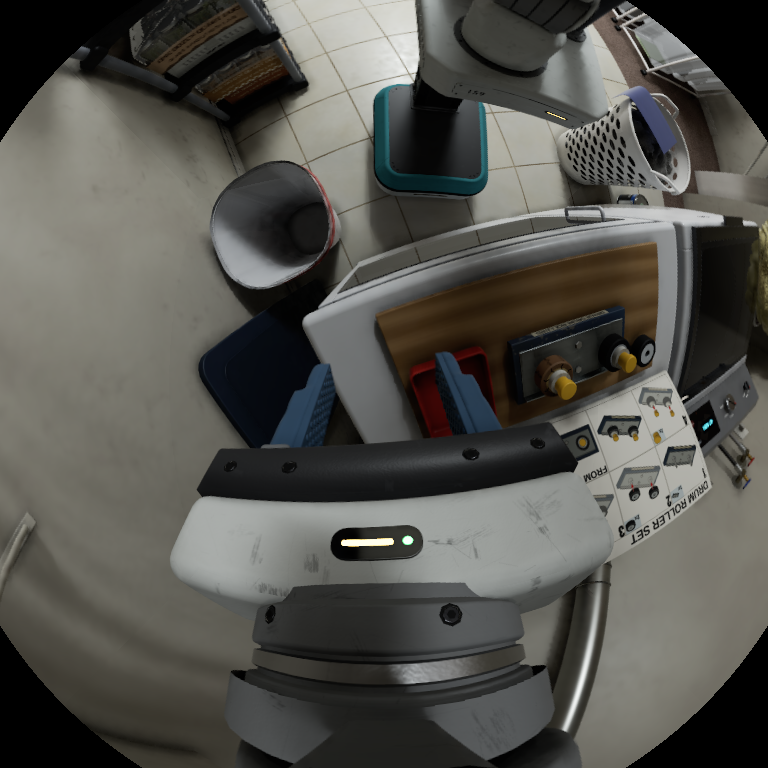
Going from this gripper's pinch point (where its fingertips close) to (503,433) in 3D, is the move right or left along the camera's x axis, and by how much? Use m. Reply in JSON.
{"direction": "right", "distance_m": 0.035}

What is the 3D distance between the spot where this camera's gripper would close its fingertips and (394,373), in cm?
24.3

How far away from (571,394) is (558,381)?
2.6cm

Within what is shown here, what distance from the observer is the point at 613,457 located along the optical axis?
1.229 feet

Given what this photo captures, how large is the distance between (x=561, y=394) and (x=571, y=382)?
21mm

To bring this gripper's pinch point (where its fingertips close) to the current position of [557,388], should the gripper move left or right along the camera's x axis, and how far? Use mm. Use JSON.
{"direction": "right", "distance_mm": 234}

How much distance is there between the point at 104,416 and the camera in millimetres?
276

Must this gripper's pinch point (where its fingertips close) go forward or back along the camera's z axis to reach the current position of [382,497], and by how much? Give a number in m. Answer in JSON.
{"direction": "back", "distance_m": 0.102}

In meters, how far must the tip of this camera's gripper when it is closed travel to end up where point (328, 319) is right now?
0.228

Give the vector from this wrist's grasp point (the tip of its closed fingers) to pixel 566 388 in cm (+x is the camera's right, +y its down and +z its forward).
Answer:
(23.9, 1.3, 13.9)

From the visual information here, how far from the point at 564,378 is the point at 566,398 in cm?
2.7

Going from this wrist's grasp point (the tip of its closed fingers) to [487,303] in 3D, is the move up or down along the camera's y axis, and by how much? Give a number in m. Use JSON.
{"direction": "up", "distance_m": 0.100}

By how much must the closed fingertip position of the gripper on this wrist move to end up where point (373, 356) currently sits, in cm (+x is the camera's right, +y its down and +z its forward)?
(-1.5, -3.3, 22.8)

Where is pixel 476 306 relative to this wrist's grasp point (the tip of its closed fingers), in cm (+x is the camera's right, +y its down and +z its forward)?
(12.3, -9.6, 17.5)

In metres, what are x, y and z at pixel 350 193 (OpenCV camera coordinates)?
(-0.152, -0.862, 1.023)

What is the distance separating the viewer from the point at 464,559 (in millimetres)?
44

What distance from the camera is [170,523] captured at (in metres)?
0.337

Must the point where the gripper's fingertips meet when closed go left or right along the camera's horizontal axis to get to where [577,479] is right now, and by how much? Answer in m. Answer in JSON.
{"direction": "right", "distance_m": 0.049}

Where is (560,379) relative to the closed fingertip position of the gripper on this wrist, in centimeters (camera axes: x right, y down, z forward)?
(23.8, 0.1, 15.2)

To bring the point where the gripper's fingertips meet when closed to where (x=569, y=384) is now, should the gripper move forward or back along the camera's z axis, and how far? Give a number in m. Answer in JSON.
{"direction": "forward", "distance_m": 0.136}
